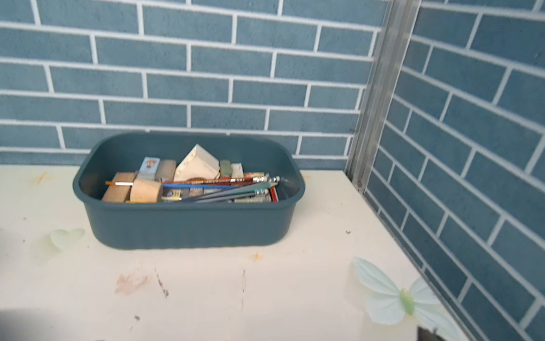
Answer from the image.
### How far away does point [223, 44] sit from the point where this was shot?
approximately 445 millimeters

### Less than 600 millimeters from the camera: is that where point [523, 195] is?
yes

### How far away from the viewer does point [382, 175] sit?
approximately 533 millimeters

### Depth ordering question: point [124, 47] in front of point [66, 263] relative to the camera?
no

